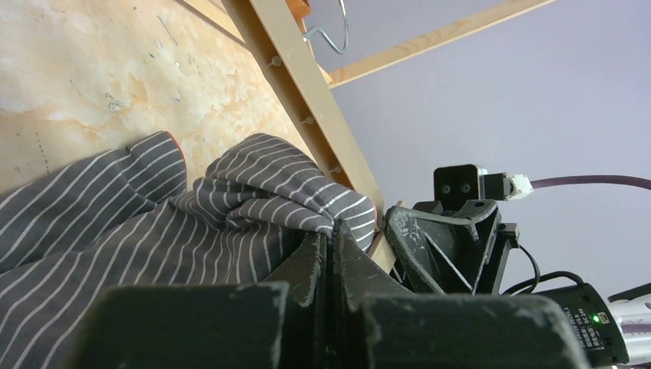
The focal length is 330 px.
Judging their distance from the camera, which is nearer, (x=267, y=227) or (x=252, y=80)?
(x=267, y=227)

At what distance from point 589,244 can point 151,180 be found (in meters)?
0.729

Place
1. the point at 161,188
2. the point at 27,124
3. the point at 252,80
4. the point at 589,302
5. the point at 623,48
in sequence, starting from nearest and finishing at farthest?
the point at 27,124 < the point at 161,188 < the point at 589,302 < the point at 252,80 < the point at 623,48

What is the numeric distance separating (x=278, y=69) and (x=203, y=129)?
0.162m

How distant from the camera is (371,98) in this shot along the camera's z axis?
66.3 centimetres

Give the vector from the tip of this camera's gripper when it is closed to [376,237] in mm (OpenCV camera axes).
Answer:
(23, 8, 22)

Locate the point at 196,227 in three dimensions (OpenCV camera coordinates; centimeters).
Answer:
(-6.7, 2.1, 16.6)

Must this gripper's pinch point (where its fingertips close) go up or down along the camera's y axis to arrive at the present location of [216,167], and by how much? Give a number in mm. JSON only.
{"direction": "up", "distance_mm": 27}

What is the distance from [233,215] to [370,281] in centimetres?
8.7

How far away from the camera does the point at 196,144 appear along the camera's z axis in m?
0.258

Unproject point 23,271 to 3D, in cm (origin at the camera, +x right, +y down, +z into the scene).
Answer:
(-12.8, 3.6, 13.6)

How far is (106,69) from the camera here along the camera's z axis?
7.89 inches

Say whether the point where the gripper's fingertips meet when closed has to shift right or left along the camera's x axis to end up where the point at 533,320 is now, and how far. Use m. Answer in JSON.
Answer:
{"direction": "right", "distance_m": 0.019}

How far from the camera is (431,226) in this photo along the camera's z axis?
0.197 meters

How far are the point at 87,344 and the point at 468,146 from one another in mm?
674

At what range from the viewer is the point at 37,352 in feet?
0.411

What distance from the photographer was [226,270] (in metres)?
0.143

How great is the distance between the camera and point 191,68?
28.1 cm

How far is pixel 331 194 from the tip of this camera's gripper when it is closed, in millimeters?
18

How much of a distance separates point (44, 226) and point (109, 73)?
0.341ft

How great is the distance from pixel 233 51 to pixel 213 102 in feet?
0.324

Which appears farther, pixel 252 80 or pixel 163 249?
pixel 252 80

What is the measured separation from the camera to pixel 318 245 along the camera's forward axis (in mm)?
108

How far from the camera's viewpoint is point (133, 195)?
7.37 inches

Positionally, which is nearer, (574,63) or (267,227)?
(267,227)

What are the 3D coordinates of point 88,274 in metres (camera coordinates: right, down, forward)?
(-0.115, 0.043, 0.156)

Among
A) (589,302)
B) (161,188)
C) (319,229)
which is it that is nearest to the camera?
(319,229)
